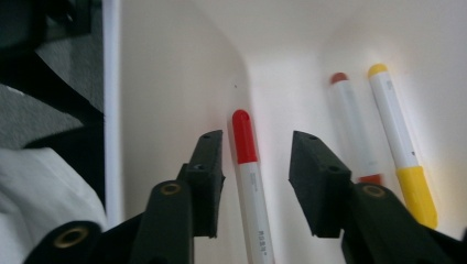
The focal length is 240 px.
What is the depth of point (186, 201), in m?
0.063
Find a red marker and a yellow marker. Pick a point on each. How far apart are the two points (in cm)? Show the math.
Red marker: pixel (258, 233), depth ~ 18.9 cm
Yellow marker: pixel (412, 182), depth ~ 17.9 cm
Gap in the image plane ~ 12.3 cm
Depth gap = 18.9 - 17.9 = 1.0 cm
Total distance = sqrt(gap in the image plane**2 + depth gap**2) = sqrt(12.3**2 + 1.0**2) = 12.3 cm
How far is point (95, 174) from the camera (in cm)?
34.4
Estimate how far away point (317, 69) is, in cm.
21.6
